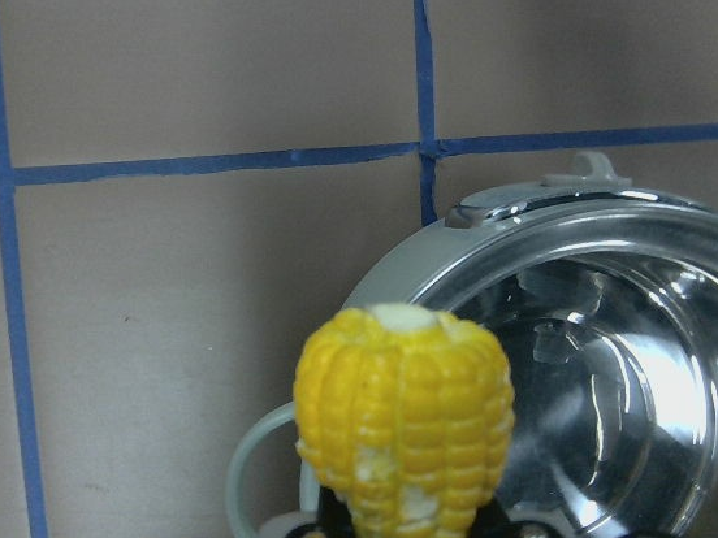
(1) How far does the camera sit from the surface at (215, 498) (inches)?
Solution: 14.2 inches
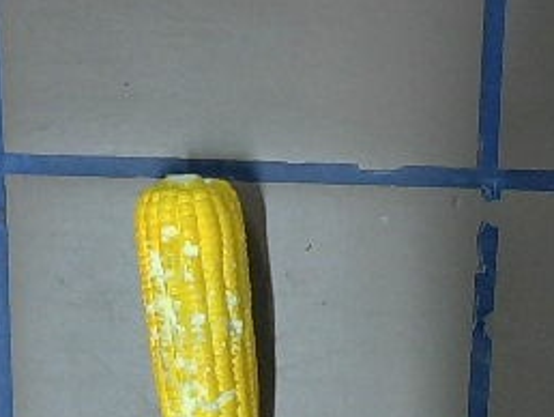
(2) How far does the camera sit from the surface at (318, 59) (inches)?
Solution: 18.4 inches
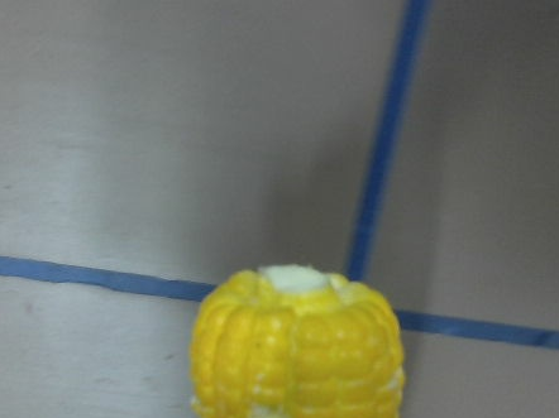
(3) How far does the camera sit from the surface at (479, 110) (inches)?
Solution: 10.9 inches
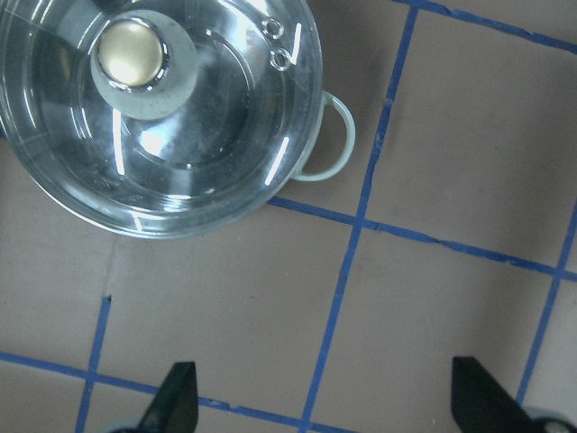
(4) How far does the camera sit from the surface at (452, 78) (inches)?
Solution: 17.6 inches
